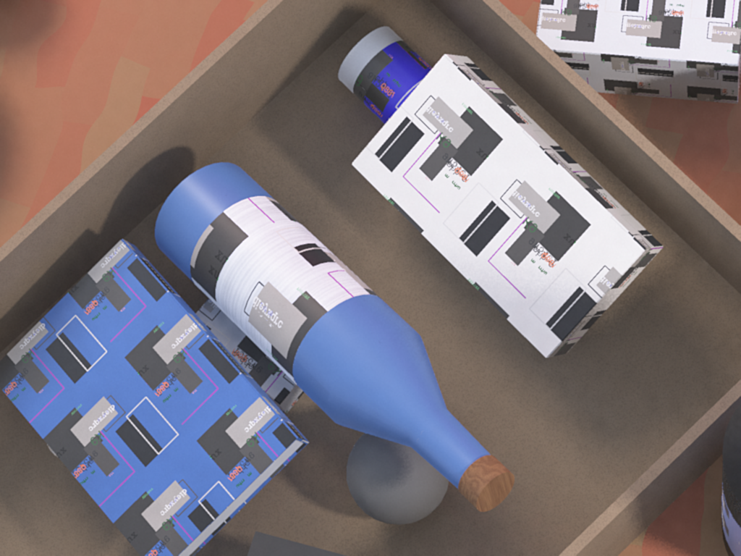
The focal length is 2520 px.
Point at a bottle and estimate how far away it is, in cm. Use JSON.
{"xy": [319, 323], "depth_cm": 155.2}
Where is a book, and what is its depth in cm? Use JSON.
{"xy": [147, 407], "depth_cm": 161.7}
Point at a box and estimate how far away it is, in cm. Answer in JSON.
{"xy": [506, 205], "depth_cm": 161.1}
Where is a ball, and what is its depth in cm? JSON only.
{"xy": [393, 481], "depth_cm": 159.2}
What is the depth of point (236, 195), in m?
1.622
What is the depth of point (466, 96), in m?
1.618
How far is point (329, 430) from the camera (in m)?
1.673
